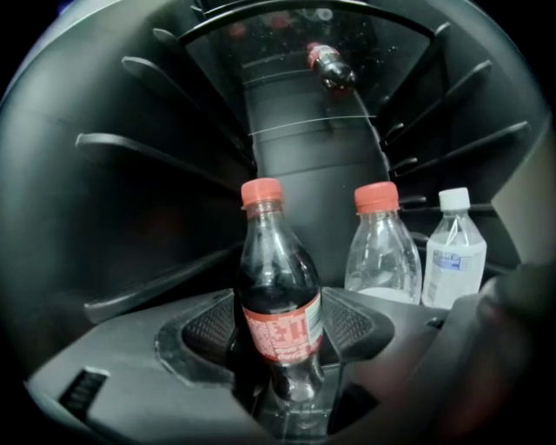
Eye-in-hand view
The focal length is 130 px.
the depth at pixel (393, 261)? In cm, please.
7.6cm
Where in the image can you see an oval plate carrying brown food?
not in the image
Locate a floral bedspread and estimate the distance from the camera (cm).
not in this picture
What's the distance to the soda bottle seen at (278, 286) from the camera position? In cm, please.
9.1cm
